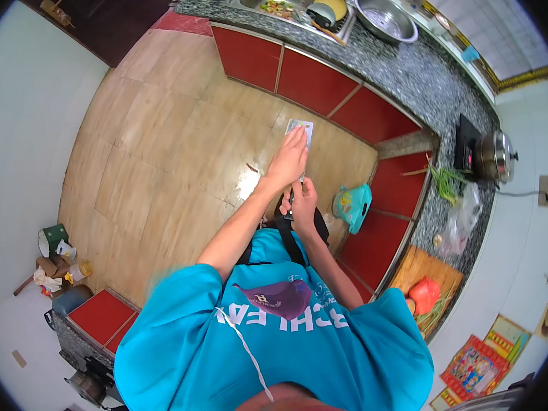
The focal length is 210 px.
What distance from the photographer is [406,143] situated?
1.038m

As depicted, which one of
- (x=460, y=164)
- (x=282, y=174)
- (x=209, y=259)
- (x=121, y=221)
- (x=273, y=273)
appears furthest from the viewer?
(x=121, y=221)

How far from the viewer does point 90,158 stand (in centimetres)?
124.6

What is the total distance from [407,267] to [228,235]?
29.23 inches

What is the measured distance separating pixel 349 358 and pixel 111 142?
187.3 centimetres

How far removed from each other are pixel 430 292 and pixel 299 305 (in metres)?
0.712

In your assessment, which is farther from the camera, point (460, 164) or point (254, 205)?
point (460, 164)

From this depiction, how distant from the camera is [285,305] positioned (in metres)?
0.322

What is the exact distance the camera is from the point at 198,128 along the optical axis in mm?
1303

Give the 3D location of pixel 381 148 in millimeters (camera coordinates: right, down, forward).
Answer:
(763, -393, 1306)

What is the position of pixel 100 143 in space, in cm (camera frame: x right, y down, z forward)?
(-142.7, -50.4, 123.2)

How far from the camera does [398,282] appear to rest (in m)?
0.718

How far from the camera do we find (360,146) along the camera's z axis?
136.9 cm

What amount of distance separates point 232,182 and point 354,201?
78.6 cm

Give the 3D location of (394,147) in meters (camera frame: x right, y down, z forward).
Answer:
(0.784, -0.373, 1.164)

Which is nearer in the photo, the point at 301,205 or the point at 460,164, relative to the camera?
the point at 301,205

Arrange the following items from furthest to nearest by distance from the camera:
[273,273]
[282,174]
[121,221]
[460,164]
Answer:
[121,221]
[460,164]
[282,174]
[273,273]

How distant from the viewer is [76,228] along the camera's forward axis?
127.8 centimetres

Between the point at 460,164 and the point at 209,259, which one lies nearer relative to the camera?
the point at 209,259

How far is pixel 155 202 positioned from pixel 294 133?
4.069 feet

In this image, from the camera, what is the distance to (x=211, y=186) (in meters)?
1.380

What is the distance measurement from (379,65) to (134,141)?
63.63 inches

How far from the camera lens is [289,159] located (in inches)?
18.49
